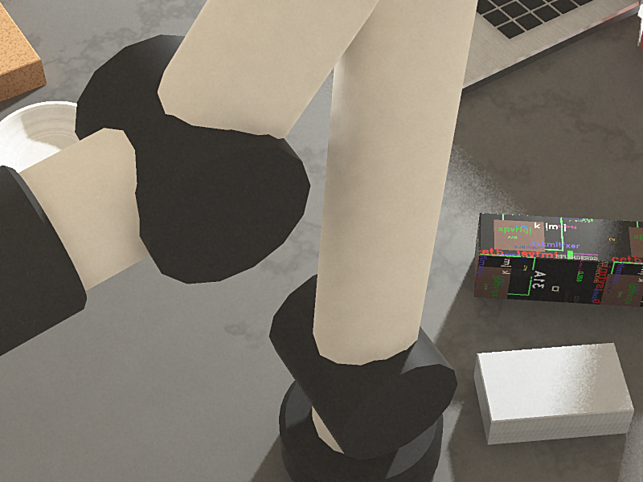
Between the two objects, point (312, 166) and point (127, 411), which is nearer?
point (127, 411)

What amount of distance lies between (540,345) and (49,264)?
1.373 feet

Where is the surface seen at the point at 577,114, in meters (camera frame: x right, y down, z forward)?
(0.200, -0.099, 0.967)

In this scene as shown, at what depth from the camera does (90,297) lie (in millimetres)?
854

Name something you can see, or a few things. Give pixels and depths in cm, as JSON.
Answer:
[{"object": "block", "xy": [552, 394], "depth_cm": 76.3}]

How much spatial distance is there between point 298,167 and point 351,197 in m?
0.060

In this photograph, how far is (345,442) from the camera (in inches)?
26.39

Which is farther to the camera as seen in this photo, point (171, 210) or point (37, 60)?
point (37, 60)

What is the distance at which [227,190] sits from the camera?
510 millimetres

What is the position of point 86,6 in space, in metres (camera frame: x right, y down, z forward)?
(-0.203, -0.203, 1.067)

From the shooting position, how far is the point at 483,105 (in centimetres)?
97.5

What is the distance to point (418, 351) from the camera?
2.185ft

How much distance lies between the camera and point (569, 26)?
1019 millimetres

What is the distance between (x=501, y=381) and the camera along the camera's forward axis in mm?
770

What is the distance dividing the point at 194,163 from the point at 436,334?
0.370m

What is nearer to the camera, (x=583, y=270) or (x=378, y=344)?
(x=378, y=344)

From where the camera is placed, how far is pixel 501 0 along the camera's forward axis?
104.1 centimetres

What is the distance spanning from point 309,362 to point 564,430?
0.612 feet
